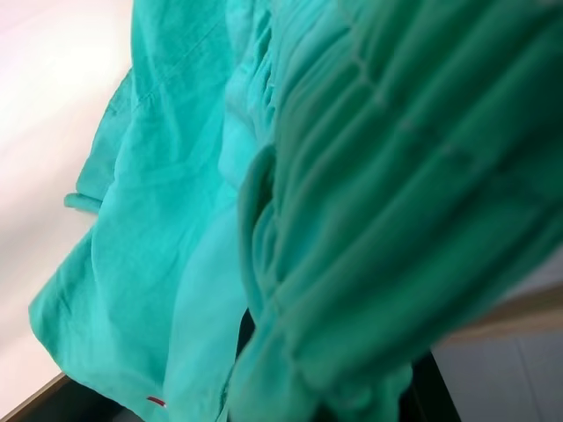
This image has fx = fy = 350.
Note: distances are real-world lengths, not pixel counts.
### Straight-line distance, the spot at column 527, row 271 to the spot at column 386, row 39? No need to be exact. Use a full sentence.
The distance of the spot at column 527, row 271 from the spot at column 386, row 39 is about 2 inches.

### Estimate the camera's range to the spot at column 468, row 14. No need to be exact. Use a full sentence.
The spot at column 468, row 14 has a depth from the camera of 3 inches.

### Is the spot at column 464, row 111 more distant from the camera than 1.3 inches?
Yep.

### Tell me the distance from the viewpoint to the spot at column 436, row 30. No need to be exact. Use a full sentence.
The distance from the camera to the spot at column 436, row 30 is 3 inches.

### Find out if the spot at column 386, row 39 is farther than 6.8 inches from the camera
Nope.

